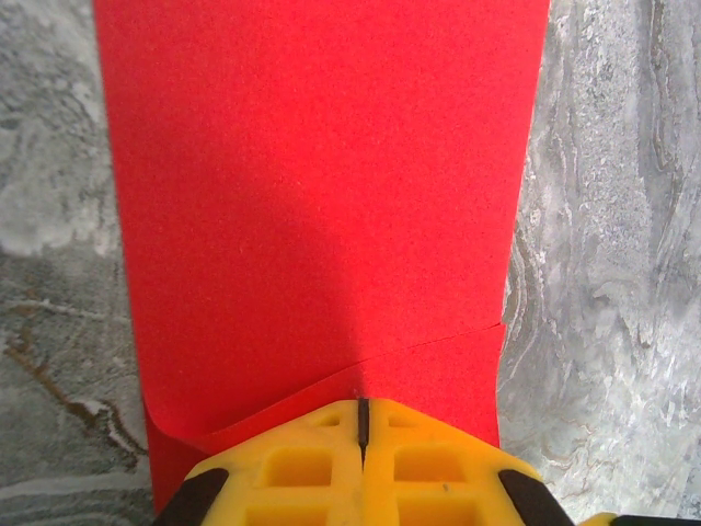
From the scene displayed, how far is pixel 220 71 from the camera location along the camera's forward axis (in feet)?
0.20

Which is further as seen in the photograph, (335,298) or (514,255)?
(514,255)

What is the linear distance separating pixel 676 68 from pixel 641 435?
0.786 ft

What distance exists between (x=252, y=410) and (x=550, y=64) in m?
0.12

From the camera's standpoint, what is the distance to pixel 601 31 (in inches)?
5.24

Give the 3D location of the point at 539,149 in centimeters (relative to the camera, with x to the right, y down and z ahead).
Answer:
(5.3, -3.3, 12.3)

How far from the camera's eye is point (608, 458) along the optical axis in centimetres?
25.0

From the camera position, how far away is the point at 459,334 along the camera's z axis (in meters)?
0.11

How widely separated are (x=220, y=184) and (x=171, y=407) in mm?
35

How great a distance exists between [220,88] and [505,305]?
0.10m

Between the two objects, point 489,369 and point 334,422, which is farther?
point 489,369

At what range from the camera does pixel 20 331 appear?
2.03 inches

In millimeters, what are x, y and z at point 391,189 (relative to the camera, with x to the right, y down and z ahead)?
(7, -15, 87)

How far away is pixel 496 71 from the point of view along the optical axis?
101 millimetres

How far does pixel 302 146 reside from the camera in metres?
0.07

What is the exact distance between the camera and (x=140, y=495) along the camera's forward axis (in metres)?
0.07

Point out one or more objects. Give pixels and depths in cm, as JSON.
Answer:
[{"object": "paper", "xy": [318, 197], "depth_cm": 7.7}]

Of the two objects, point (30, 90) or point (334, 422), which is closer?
point (30, 90)
